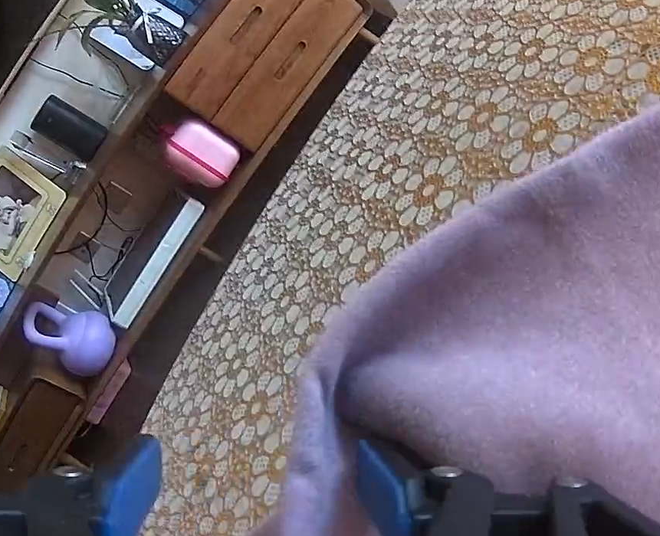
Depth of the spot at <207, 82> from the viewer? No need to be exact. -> 131cm
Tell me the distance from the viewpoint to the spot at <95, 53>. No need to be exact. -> 146cm
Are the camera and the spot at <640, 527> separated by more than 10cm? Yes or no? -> no
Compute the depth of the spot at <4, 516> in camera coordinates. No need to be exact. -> 7cm
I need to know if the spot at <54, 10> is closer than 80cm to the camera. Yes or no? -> no
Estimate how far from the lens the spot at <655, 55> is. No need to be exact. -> 21cm
